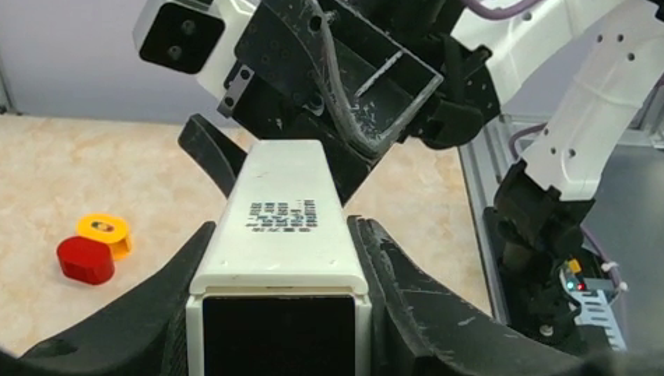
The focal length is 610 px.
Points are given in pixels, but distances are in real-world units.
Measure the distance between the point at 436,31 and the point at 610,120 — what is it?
0.25 meters

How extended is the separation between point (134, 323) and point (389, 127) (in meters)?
0.19

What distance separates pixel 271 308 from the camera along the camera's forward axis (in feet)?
0.31

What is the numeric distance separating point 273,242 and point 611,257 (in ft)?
2.41

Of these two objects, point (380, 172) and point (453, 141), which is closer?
point (453, 141)

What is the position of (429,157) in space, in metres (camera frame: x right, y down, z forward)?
(0.140, -0.045, 0.884)

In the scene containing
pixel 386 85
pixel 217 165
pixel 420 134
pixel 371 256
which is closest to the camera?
pixel 371 256

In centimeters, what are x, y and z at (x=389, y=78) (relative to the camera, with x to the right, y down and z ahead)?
(2.7, -5.2, 29.0)

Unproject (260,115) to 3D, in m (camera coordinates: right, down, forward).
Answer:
(-0.042, -0.042, 0.347)

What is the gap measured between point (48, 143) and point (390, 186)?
499 millimetres

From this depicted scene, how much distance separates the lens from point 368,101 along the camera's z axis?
0.27 m

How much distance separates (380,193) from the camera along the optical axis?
82.0cm

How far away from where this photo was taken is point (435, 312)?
9.2cm

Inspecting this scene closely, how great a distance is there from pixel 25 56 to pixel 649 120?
968 mm

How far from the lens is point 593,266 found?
0.74 metres

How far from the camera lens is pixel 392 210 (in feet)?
2.62

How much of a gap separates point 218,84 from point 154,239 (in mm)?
420

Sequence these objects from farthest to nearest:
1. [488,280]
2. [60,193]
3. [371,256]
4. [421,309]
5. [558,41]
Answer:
1. [60,193]
2. [488,280]
3. [558,41]
4. [371,256]
5. [421,309]

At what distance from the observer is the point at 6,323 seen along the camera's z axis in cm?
63.2

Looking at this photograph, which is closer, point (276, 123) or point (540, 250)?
point (276, 123)

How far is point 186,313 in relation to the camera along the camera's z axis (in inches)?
3.60

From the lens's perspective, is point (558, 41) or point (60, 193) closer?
point (558, 41)

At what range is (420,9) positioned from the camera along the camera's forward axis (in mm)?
364
